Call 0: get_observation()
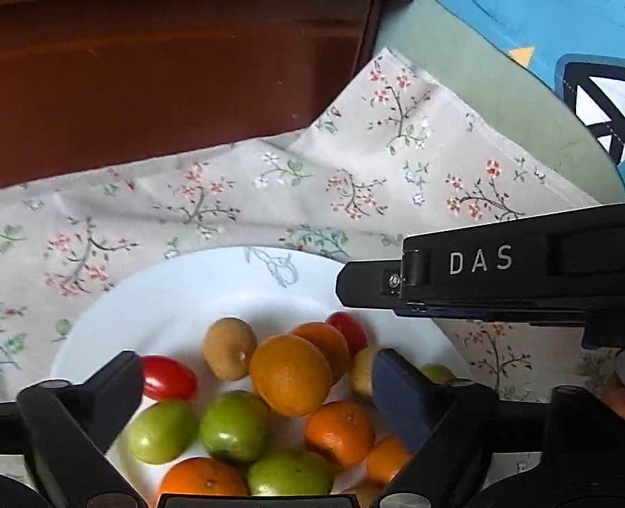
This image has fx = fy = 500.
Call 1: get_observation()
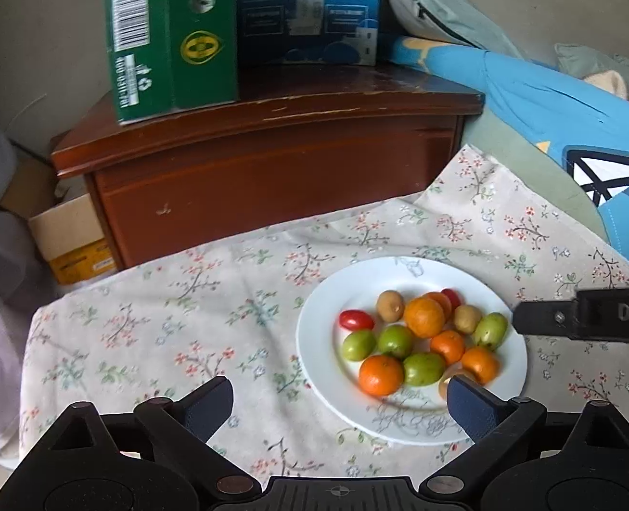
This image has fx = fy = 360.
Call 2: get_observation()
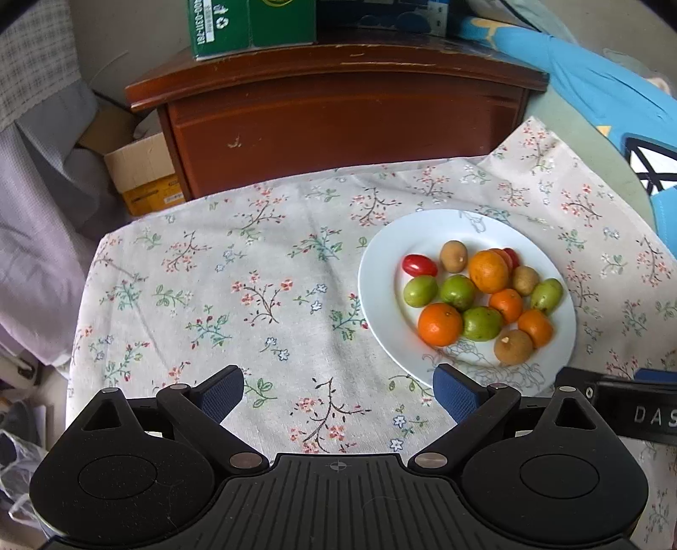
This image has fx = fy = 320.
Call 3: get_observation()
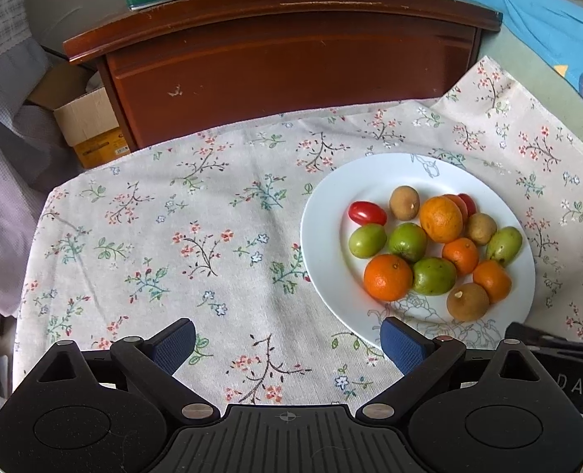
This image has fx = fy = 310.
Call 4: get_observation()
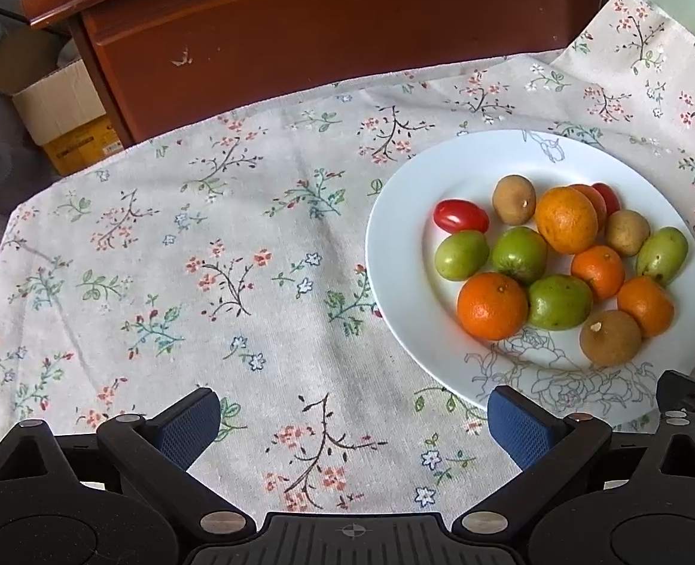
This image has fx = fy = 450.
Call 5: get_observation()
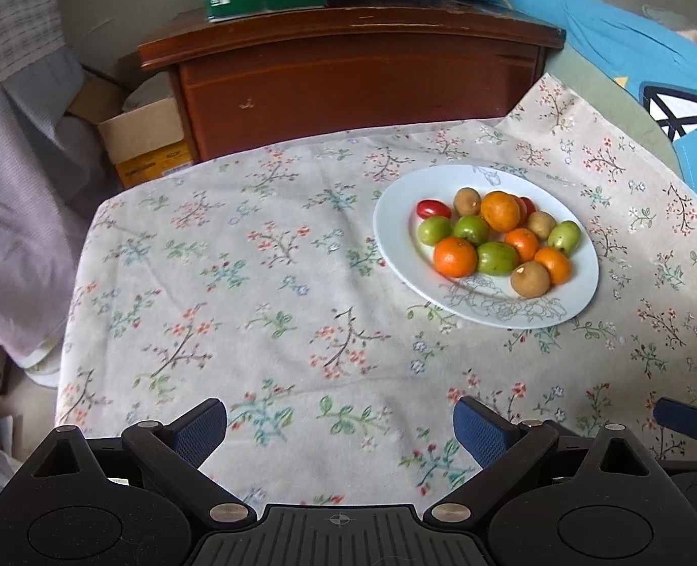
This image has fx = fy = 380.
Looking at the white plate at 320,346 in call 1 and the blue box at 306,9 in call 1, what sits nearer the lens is the white plate.
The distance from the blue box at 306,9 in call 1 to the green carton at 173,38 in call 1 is 31.7 cm.
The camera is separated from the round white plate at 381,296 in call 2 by 24.7 cm.
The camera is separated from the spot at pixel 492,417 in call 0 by 8.8 cm.
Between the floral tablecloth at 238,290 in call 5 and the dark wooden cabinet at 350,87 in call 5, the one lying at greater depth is the dark wooden cabinet.
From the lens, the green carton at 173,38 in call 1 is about 24.8 cm away.
